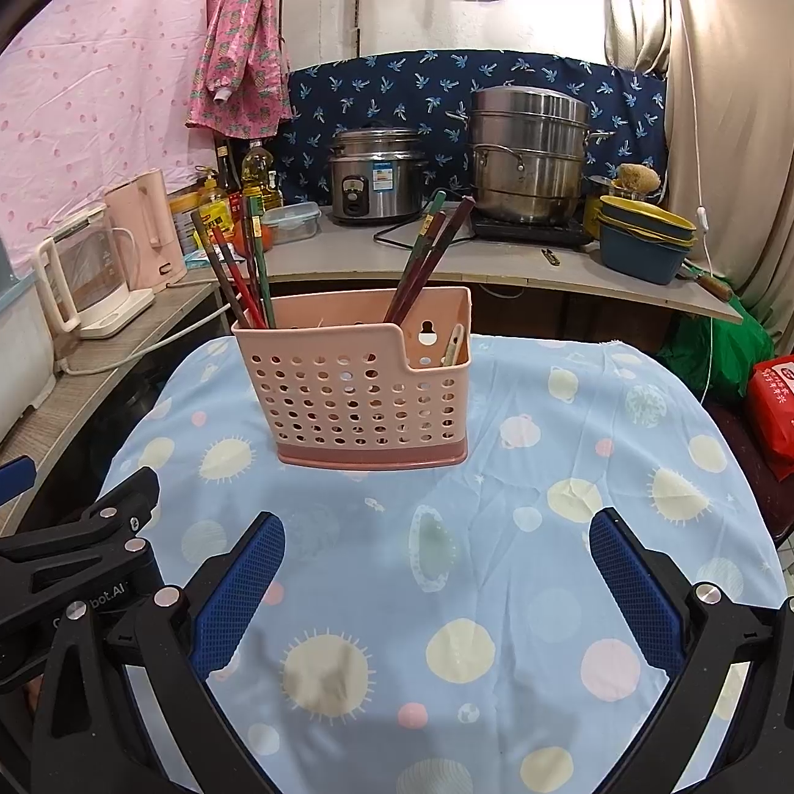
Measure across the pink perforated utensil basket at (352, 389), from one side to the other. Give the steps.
True size: about 15.9 cm
Edge pixels: (350, 291), (359, 469)
Apparent size = sqrt((359 - 350)^2 + (469 - 291)^2) = 178 px
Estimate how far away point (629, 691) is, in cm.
18.1
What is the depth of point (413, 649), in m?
0.22
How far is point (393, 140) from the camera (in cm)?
74.6
